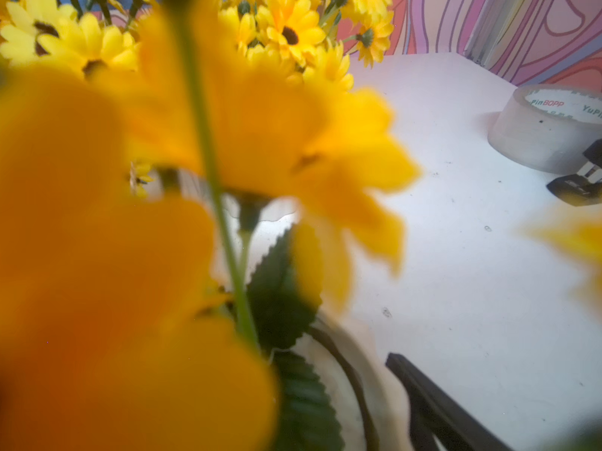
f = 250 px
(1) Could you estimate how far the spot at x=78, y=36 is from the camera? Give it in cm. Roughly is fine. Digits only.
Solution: 10
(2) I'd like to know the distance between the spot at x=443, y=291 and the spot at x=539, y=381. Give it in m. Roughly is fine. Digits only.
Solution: 0.06
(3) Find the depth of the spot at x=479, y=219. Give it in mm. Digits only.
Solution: 252
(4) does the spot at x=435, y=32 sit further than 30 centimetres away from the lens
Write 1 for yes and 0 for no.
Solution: 1
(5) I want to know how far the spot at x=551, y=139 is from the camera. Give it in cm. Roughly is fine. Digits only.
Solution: 28
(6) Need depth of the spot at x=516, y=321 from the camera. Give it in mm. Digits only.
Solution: 188
